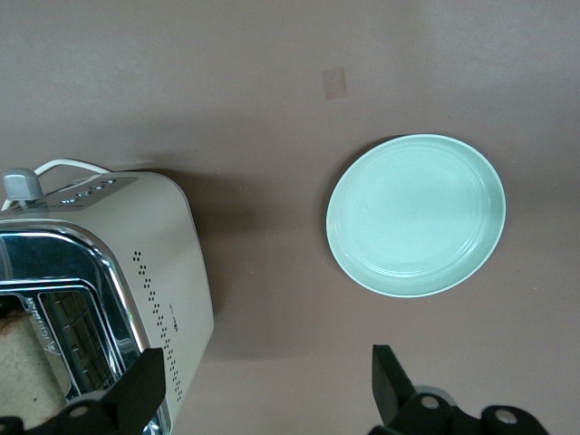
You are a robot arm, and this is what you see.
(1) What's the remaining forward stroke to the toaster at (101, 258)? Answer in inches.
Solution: 3.8 in
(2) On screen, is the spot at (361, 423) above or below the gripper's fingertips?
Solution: below
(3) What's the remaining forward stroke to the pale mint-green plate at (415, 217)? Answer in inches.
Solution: 10.0 in
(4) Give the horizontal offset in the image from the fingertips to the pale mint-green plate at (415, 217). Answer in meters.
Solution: 0.154 m to the right
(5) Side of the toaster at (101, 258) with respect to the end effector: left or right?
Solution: left
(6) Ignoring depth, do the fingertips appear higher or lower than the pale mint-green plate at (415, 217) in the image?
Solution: lower
